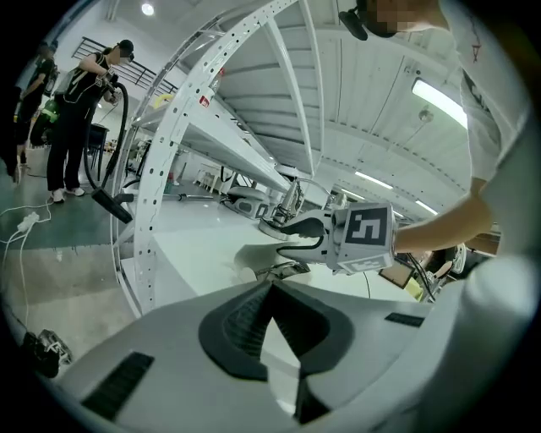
So how far away from us is pixel 196,210 in this picture?
69.4 centimeters
In this picture, how far from the camera is pixel 372,160?
274.4 centimeters
Ranking pixel 173,124 and pixel 302,161 by distance from the camera, which comes out farther?
pixel 302,161
quick q: pixel 315,271 under 40 centimeters from the cam?
yes
